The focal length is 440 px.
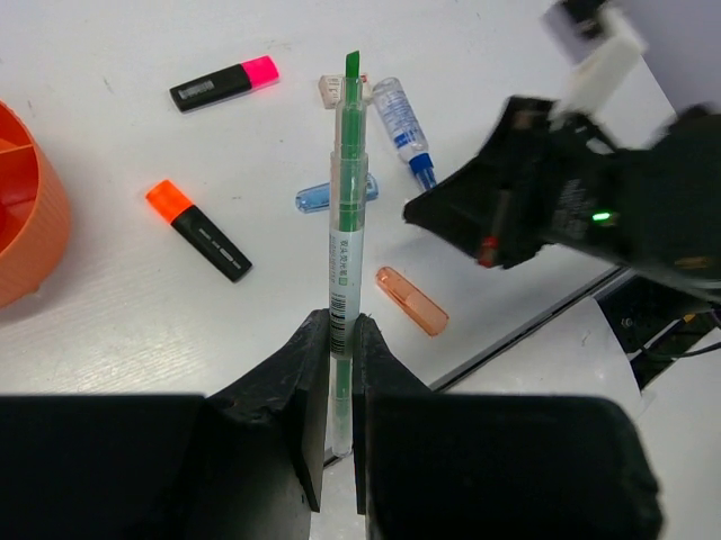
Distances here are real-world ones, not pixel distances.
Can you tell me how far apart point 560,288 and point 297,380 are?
0.490 metres

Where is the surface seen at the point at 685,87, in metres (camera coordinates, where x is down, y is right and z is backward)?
(-0.289, 0.501, -0.675)

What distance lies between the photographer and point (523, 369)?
1.518 ft

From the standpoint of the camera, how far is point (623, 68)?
24.1 centimetres

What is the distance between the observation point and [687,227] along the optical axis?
16.3 cm

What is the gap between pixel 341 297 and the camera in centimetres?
13.3

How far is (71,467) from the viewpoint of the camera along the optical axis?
0.031m

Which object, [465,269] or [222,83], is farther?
[465,269]

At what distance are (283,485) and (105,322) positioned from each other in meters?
0.347

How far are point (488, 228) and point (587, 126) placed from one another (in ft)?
0.265

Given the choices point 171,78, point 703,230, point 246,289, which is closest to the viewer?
point 703,230

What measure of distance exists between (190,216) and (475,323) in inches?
11.66

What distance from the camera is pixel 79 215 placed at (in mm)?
363

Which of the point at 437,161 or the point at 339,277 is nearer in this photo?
the point at 339,277

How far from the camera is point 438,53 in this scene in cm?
53.8

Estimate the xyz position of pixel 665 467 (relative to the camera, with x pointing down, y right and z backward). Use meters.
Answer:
(0.221, 0.348, -0.499)

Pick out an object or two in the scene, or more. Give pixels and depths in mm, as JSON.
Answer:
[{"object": "orange tub", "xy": [28, 225], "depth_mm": 266}, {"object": "green pen", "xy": [347, 225], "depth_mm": 123}]

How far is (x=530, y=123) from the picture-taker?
244 mm
